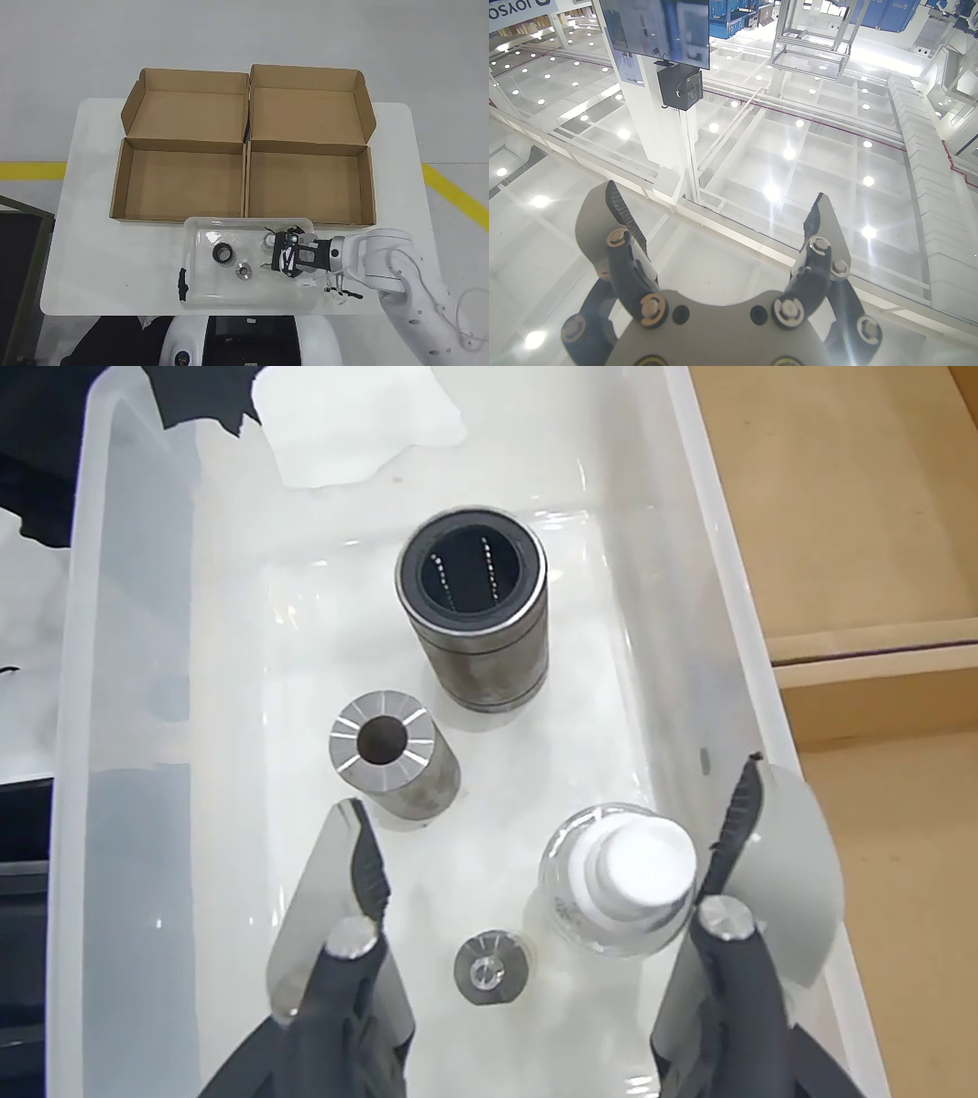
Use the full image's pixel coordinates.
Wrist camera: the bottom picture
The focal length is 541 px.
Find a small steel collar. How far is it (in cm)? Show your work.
Location: (489, 967)
Opposite edges: (491, 930), (491, 1005)
Size in the image = 1005 - 930 = 75 px
Physical size ≈ 2.4 cm
Distance from the camera = focal length · physical size / size in the image = 541 · 2.4 / 75 = 17.3 cm
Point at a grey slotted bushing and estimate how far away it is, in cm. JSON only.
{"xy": [393, 752], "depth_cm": 19.9}
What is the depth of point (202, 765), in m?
0.24
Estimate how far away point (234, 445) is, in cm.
20.1
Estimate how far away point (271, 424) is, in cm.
19.6
